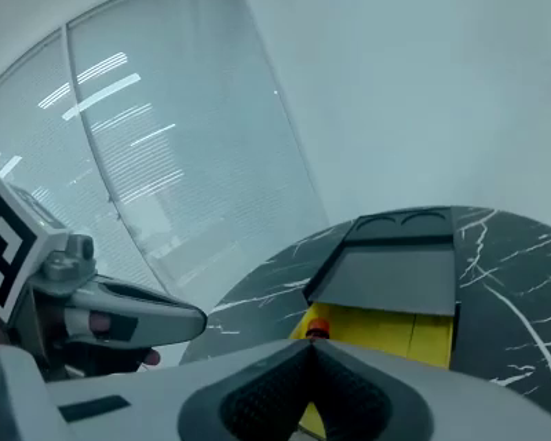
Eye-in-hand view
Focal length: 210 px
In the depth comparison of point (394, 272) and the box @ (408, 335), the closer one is the box @ (408, 335).
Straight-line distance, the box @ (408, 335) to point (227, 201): 109 centimetres.
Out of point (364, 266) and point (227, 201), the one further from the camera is point (227, 201).
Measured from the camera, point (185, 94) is 105 centimetres away.
